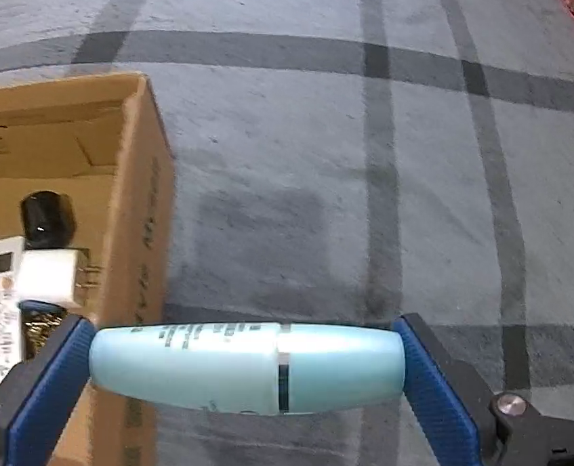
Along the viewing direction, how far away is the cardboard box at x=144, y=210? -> 24.7cm.
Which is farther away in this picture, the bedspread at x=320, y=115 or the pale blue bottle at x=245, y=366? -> The bedspread.
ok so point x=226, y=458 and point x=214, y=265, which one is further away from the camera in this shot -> Point x=214, y=265.
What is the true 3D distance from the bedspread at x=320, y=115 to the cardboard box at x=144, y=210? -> 20.1cm.
